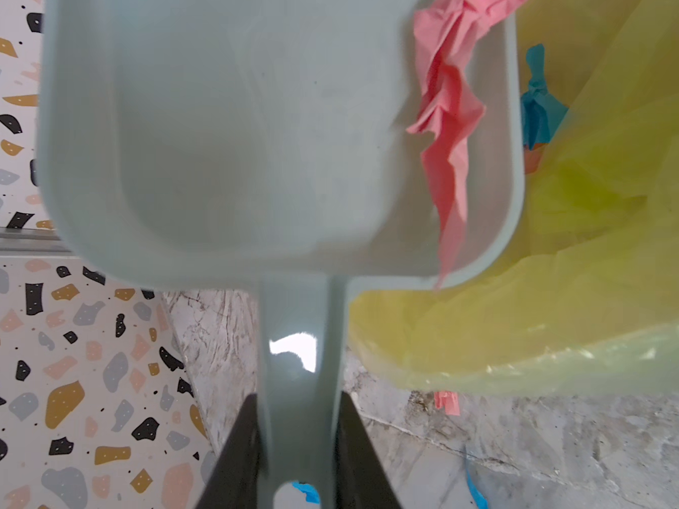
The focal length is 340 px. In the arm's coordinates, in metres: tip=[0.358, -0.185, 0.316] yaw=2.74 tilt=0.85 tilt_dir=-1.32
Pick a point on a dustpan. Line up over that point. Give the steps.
Dustpan: at (230, 158)
Going straight down, the gripper lands at: (462, 323)
Error right in the picture: about -0.013 m
Error up in the picture: about 0.069 m
Picture right, in the arm's axes = (cos(yaw), sin(yaw)) = (cos(2.74), sin(2.74)) = (-0.920, 0.391)
Picture up, in the arm's axes = (-sin(yaw), cos(yaw)) = (-0.391, -0.920)
Move = error right * picture right + error up * picture up = -0.013 * (-0.920, 0.391) + 0.069 * (-0.391, -0.920) = (-0.015, -0.069) m
Goal = tip + move = (0.358, -0.185) + (-0.015, -0.069) = (0.343, -0.254) m
Distance to move = sqrt((-0.015)^2 + (-0.069)^2) = 0.071 m
Lined up to begin with (within 0.02 m)? 0.071 >= 0.02, so no
